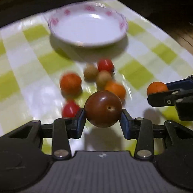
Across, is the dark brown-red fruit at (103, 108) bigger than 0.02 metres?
yes
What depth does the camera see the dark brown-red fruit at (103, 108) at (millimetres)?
I'd say 131 millimetres.
